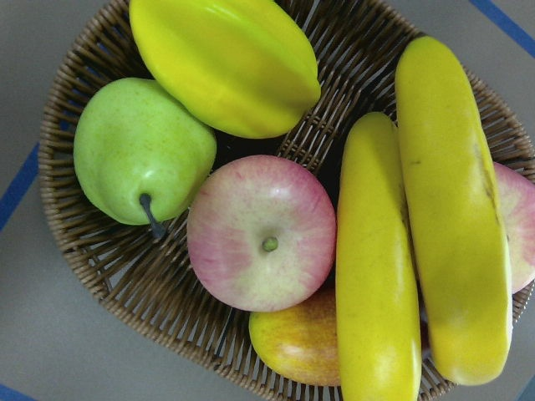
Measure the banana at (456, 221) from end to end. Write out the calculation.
True size: about 17.7 cm
Endpoints: (429, 37), (481, 383)
Apparent size = sqrt((481 - 429)^2 + (383 - 37)^2) = 350 px
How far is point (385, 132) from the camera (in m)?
0.219
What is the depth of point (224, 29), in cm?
17.8
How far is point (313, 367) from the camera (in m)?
0.215
